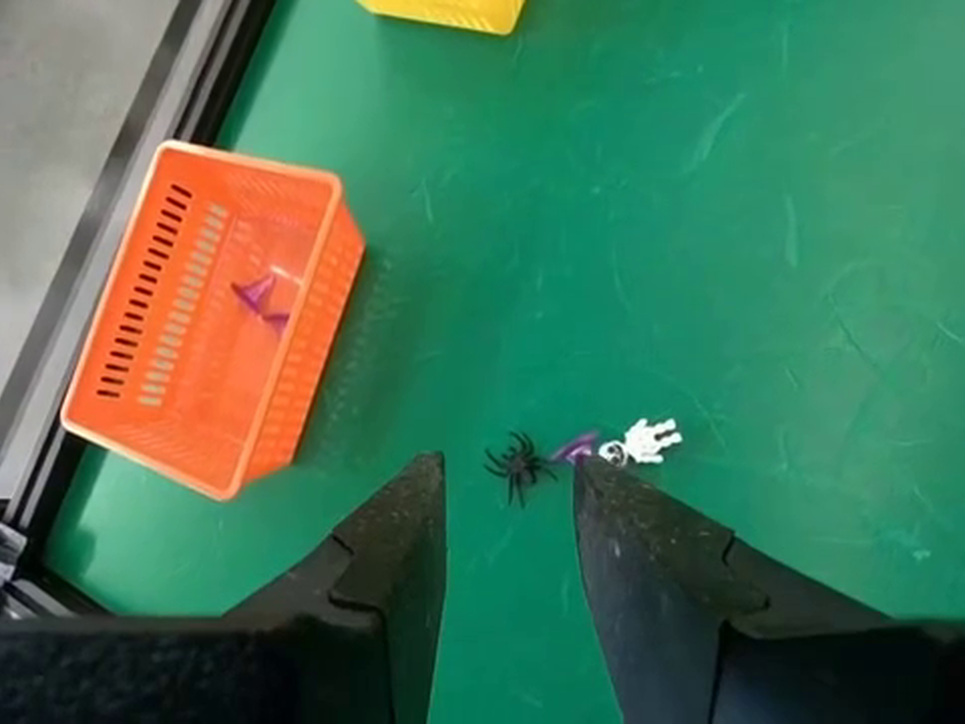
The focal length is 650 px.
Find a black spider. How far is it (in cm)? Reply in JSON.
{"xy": [519, 463], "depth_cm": 29.9}
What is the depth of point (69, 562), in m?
0.381
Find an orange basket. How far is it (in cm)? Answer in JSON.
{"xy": [234, 272], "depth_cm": 36.3}
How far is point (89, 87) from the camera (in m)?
1.665
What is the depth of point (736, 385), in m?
0.277
